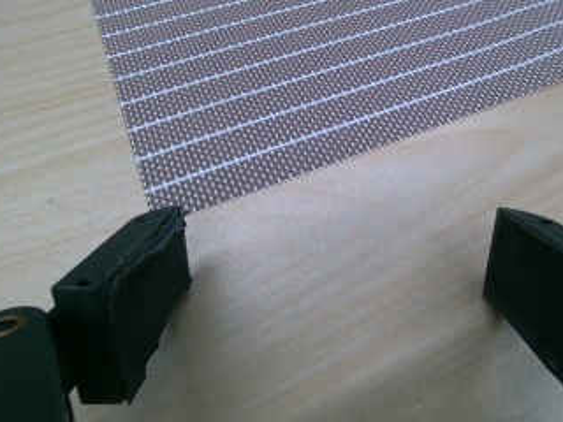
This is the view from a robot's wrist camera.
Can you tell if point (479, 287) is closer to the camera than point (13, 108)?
yes
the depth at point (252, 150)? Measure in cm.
The camera is 12.5 cm from point (252, 150).
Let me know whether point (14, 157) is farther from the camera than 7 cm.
yes
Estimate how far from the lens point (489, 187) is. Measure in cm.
11.4 cm from the camera.
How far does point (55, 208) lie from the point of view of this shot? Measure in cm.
Around 11.9 cm.
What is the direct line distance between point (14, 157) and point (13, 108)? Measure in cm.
Roughly 2.3 cm.
